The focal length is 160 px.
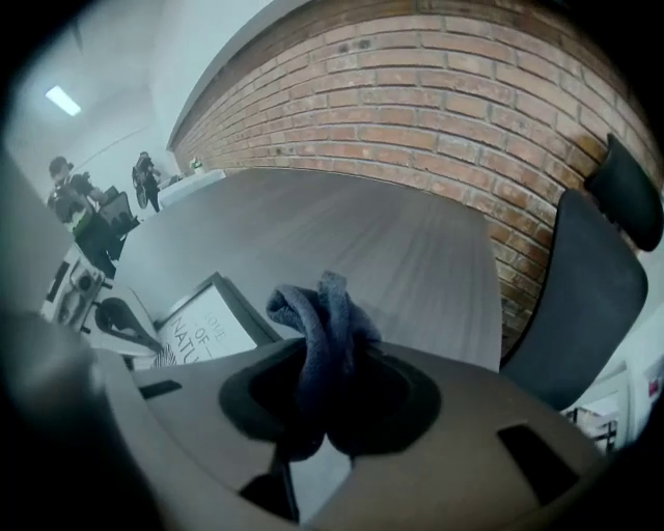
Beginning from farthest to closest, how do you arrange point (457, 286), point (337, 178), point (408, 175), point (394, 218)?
point (337, 178) > point (408, 175) > point (394, 218) > point (457, 286)

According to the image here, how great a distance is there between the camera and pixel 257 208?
37.1 cm

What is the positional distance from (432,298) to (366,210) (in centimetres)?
23.2

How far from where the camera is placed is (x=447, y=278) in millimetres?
192

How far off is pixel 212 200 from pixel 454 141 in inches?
31.23

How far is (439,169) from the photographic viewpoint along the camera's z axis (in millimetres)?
352

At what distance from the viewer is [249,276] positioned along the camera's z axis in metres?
0.212

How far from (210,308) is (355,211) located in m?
0.316

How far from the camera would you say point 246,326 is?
15.2 cm

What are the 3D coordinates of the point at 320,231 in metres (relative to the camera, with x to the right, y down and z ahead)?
(-0.021, -0.054, 0.281)

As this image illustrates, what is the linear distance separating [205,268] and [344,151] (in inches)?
21.50

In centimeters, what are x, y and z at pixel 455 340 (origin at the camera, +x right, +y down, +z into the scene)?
(13.5, 8.6, 13.3)

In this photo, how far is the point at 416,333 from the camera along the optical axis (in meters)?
0.145

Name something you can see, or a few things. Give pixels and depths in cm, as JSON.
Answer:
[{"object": "cloth", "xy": [322, 310], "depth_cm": 9.0}]

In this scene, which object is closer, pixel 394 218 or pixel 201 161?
pixel 394 218

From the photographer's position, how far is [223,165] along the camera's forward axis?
105.3 cm

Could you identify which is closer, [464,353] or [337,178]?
[464,353]

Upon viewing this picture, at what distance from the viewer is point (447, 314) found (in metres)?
0.155
